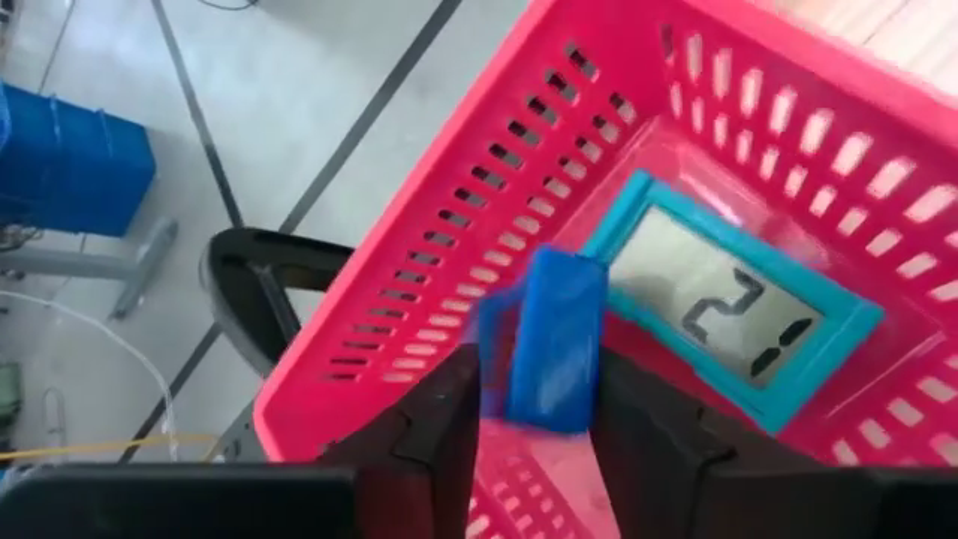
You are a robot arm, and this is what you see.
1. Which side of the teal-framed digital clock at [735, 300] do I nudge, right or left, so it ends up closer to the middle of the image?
Right.
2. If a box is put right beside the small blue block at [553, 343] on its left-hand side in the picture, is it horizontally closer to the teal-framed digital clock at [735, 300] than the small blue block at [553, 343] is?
No.
